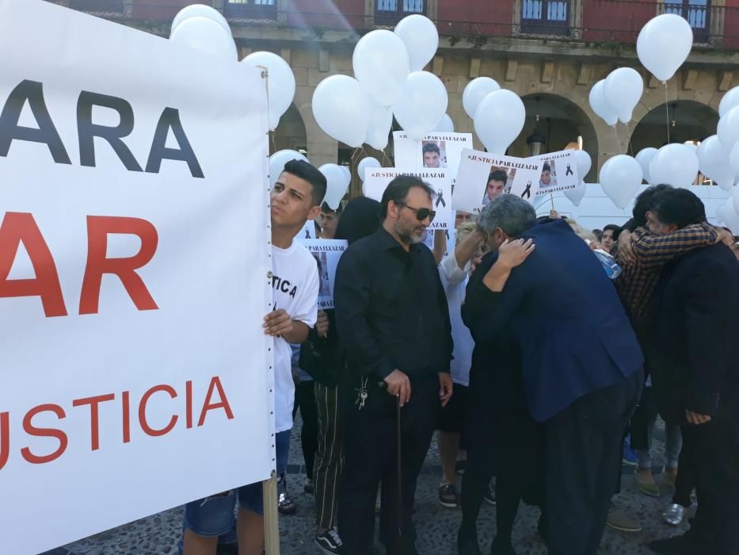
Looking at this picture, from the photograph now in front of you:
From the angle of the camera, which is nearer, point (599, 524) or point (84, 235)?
point (84, 235)

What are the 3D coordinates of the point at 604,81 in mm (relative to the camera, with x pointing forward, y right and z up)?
(7383, 3164, 2636)

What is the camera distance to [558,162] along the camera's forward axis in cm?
429

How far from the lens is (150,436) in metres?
1.42

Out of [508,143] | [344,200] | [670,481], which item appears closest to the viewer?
[670,481]

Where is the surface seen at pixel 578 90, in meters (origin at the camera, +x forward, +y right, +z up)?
(12.70, 4.84, 4.32)

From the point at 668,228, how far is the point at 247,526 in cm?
251

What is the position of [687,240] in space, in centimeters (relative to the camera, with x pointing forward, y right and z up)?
(268, 155, 18)

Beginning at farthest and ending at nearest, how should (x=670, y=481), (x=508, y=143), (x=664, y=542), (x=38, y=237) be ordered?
(x=508, y=143) > (x=670, y=481) > (x=664, y=542) > (x=38, y=237)

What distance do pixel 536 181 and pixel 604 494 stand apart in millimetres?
2181

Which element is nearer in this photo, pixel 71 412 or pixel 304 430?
pixel 71 412

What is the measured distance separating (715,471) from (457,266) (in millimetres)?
1664

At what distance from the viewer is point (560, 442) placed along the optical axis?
2.34m

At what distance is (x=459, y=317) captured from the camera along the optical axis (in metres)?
3.36

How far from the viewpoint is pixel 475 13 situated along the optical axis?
1234cm

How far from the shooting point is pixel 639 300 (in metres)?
3.04

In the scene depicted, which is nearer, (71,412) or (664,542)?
(71,412)

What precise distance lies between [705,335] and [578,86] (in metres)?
11.6

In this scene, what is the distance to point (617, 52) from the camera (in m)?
12.1

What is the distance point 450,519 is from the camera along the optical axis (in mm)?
3180

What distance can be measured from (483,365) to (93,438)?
1.91 meters

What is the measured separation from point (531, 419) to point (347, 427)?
0.89 metres

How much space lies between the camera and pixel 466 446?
2.81 metres
